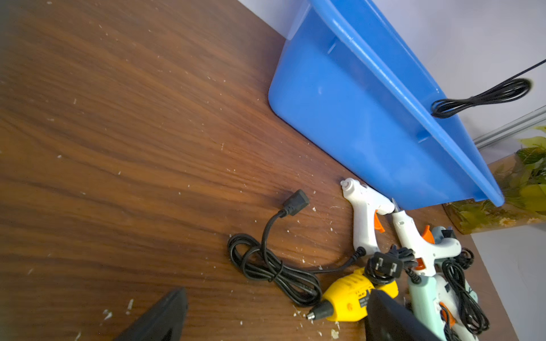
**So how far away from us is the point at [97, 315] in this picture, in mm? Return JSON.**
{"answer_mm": 108}

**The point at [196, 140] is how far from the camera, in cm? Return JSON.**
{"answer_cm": 19.0}

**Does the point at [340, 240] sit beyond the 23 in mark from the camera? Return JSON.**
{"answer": false}

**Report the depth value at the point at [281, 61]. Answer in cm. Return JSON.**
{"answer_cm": 23.2}

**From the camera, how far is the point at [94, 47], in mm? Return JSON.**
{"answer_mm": 173}

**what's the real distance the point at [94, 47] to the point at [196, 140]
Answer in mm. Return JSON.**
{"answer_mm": 115}

